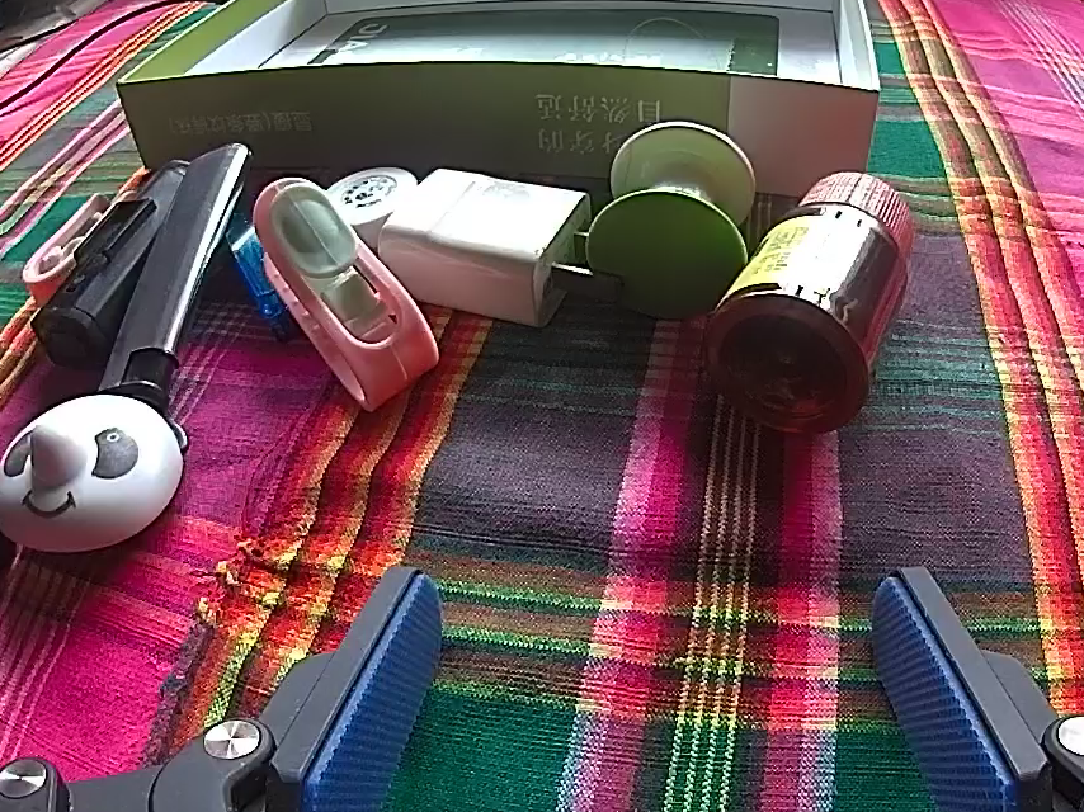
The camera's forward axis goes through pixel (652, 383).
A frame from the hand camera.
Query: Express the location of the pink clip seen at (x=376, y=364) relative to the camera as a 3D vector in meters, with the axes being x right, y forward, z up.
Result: [-0.053, 0.144, 0.004]
